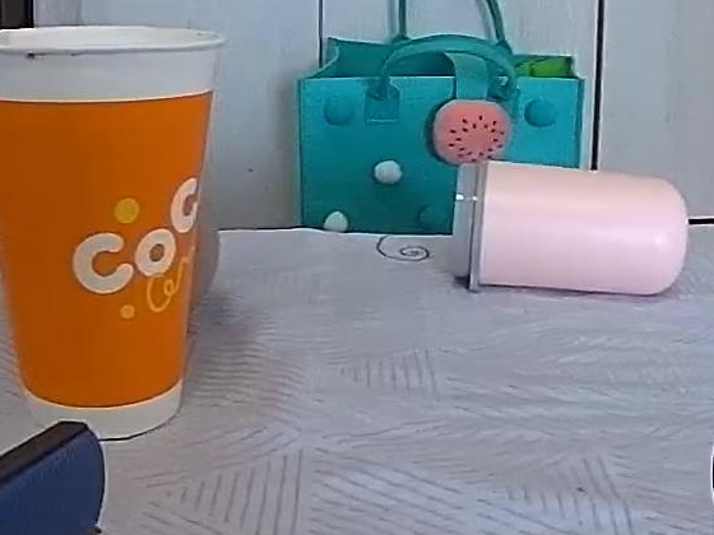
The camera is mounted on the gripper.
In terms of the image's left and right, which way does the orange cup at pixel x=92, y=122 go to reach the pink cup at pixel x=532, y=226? right
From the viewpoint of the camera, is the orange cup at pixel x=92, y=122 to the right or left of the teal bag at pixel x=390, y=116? left
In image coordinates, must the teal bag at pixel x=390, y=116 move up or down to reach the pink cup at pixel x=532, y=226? down
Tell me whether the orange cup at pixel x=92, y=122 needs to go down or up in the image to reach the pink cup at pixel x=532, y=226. down
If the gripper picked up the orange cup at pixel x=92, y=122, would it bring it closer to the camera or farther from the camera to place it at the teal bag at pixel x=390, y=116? farther
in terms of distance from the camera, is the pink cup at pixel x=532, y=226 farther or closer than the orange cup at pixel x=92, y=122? farther
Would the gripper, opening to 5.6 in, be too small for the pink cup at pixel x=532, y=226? no
